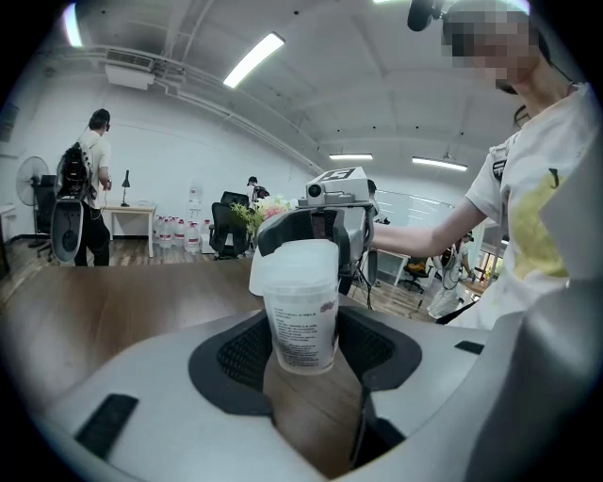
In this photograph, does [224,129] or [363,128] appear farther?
[363,128]

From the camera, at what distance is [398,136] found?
8.716 feet

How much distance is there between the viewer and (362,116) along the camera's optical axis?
2.570 meters

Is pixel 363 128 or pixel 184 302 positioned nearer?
pixel 184 302

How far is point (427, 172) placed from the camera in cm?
315.6

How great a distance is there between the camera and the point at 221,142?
97.68 inches

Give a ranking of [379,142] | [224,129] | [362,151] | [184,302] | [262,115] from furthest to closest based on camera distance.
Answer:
[362,151], [379,142], [262,115], [224,129], [184,302]

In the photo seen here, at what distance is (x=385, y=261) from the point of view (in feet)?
11.143

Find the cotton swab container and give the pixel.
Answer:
(301, 325)

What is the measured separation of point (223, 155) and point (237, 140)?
1.699 ft

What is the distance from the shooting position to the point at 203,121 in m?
2.027

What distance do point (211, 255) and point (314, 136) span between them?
14.226 feet

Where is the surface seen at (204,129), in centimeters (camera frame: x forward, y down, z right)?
(211.9, -223.6, -197.1)

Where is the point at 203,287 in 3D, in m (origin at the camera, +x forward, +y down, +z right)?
(0.422, 0.168, -0.344)

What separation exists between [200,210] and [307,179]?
11.769 feet

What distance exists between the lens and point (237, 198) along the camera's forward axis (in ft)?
4.948

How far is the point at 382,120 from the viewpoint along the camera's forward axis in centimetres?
246.7

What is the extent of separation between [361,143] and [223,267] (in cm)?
472.6
